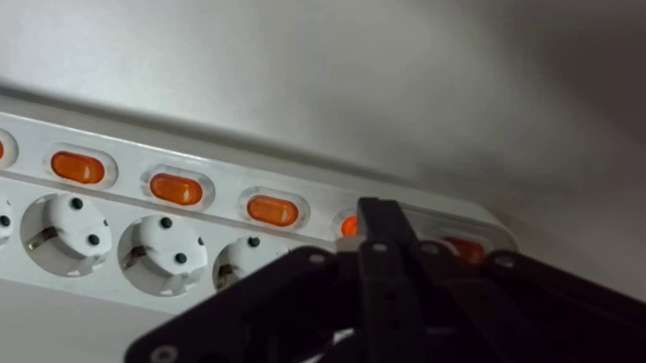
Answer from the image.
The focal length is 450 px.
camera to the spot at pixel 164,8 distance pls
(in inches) 8.0 inches
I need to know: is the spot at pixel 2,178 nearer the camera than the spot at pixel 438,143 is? Yes
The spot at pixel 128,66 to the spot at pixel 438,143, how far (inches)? 6.1 inches
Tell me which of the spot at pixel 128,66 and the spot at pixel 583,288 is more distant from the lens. The spot at pixel 128,66
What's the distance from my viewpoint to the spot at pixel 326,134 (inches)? 8.8 inches
